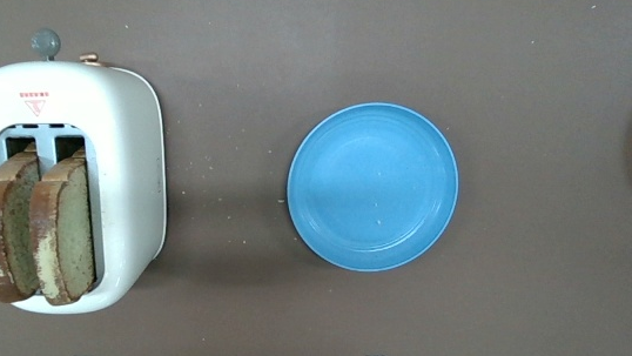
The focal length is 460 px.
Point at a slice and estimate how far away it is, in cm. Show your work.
Location: (59, 209)
Opposite edges: (55, 165), (67, 304)
Size in pixels = sqrt((67 - 55)^2 + (304 - 165)^2) = 140 px
Actual size ≈ 10.7 cm
Depth = focal length * actual size / size in pixels = 460 * 10.7 / 140 = 35.2 cm
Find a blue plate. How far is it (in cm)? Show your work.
Location: (371, 180)
Opposite edges: (288, 187), (457, 187)
Size in pixels = 457 - 288 = 169 px
Actual size ≈ 19.8 cm
Depth = focal length * actual size / size in pixels = 460 * 19.8 / 169 = 53.9 cm
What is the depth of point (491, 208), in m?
0.557
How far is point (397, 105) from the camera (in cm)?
53.1
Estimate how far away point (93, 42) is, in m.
0.515
